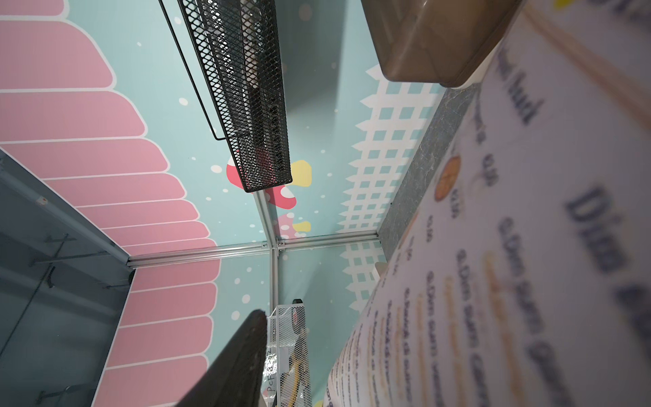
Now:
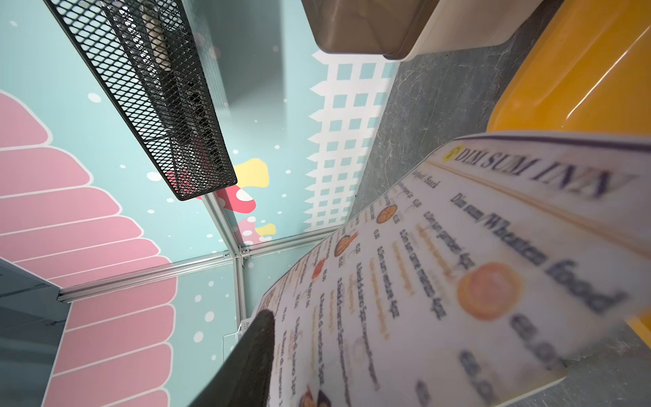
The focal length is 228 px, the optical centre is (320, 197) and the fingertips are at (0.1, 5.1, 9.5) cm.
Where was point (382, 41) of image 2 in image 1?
[439, 71]
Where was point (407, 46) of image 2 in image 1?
[463, 77]
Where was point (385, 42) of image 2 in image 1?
[443, 72]
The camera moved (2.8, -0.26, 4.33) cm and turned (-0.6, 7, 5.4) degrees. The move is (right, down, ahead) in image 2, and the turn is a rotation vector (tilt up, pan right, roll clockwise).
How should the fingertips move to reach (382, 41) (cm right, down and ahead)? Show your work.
In image 1: (439, 71)
Lens distortion: small
Corrected for the turn = (439, 71) rotated by (0.6, -7, -5.4) degrees = (394, 65)
Parallax in y = 65 - 41 = 24 px
Pixels from centre = 65 - 197 = -132 px
Depth = (focal length * move down - pixels from centre * move ahead) / parallax = (228 * (-0.26) - (-132) * 4.33) / 24 = (-59.28 - (-571.56)) / 24 = 512.28 / 24 = 21.3 cm
Right of the camera ~ 5.9 cm
Down from the camera ~ -13.5 cm
Offset = (right, down, depth) - fingertips = (5.9, -13.5, 21.3) - (0.1, 5.1, 9.5) = (5.8, -18.6, 11.8) cm
Would the fingertips close on that exact spot? no
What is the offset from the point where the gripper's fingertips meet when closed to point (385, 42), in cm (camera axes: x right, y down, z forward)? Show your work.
In image 1: (443, 72)
Lens distortion: small
Corrected for the turn = (443, 72) rotated by (0.6, -7, -5.4) degrees = (398, 66)
Parallax in y = 66 - 42 = 24 px
Pixels from centre = 66 - 197 = -131 px
Depth = (focal length * move down - pixels from centre * move ahead) / parallax = (228 * (-0.26) - (-131) * 4.33) / 24 = (-59.28 - (-567.23)) / 24 = 507.95 / 24 = 21.2 cm
Right of the camera ~ 6.1 cm
Down from the camera ~ -13.5 cm
Offset = (right, down, depth) - fingertips = (6.1, -13.5, 21.2) - (0.1, 5.1, 9.5) = (6.0, -18.6, 11.7) cm
Would the fingertips close on that exact spot? no
